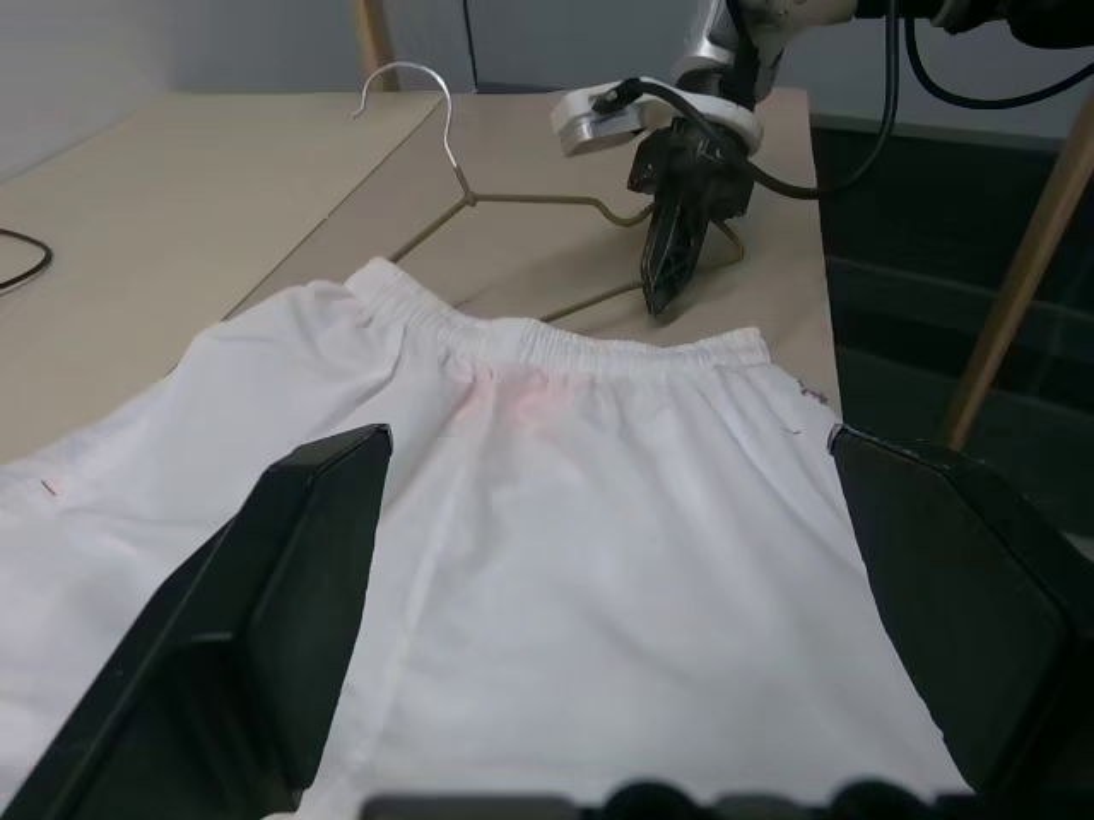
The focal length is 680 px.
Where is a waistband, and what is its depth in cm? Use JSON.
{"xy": [394, 299], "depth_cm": 40.6}
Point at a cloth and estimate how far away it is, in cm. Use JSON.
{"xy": [621, 590], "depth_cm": 27.4}
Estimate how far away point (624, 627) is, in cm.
26.3
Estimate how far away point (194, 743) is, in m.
0.061
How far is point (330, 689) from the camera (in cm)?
7.7
